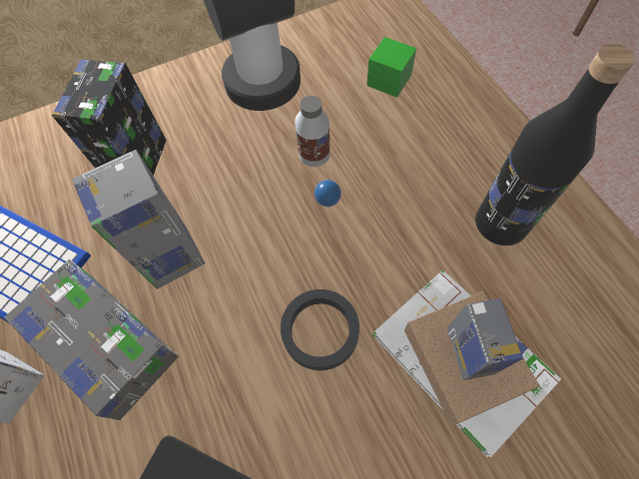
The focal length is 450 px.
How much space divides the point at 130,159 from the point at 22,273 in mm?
281

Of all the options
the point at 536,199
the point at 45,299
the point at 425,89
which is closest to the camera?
the point at 536,199

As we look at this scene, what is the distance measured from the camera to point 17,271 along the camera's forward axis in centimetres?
63.1

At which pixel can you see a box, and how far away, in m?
[91,340], 0.536 m

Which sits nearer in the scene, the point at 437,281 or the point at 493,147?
the point at 437,281

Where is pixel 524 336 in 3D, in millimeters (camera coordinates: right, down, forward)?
(266, 126, 583)

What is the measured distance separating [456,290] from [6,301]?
0.608 m

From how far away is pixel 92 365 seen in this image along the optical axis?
0.523 metres

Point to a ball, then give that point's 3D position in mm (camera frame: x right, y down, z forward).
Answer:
[327,193], at (12, -67, 646)

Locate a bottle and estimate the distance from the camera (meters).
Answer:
(313,132), 0.639 meters

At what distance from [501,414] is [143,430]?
1.412 feet

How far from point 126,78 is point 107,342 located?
1.141ft

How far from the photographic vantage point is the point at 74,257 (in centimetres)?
63.9

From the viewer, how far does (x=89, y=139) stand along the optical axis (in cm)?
60.0

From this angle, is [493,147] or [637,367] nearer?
[637,367]

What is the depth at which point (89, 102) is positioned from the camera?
572 mm

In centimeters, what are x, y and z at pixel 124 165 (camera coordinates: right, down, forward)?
(-21.4, -8.1, 49.3)

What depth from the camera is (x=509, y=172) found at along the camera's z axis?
0.531 meters

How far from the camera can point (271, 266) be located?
0.639 metres

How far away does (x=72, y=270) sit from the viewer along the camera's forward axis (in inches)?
22.74
